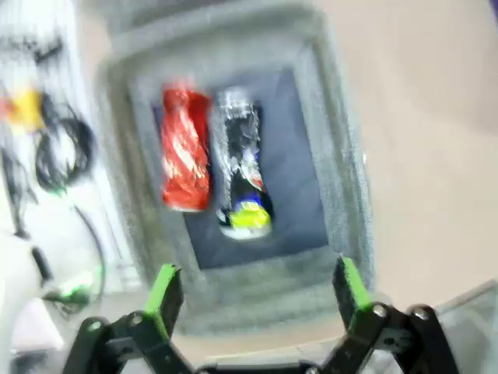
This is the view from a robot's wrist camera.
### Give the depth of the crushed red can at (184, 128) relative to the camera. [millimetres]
around 267 millimetres

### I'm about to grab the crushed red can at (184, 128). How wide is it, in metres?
around 0.045 metres

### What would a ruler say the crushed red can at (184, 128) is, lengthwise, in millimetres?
around 122 millimetres

